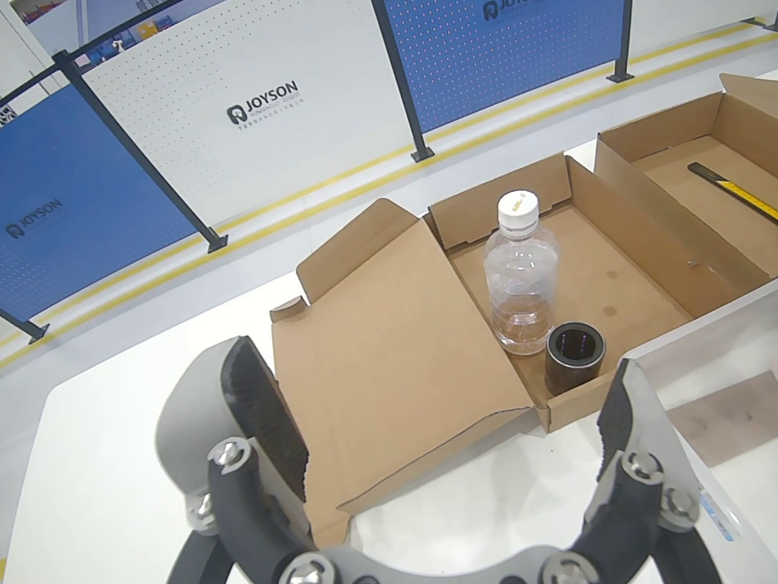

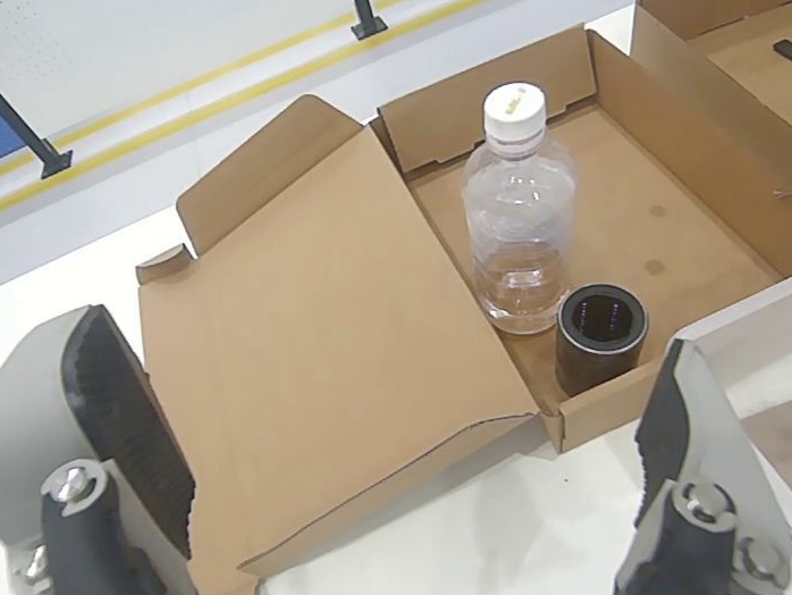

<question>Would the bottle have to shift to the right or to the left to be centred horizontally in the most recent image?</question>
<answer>left</answer>
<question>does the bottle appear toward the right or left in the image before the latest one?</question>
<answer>right</answer>
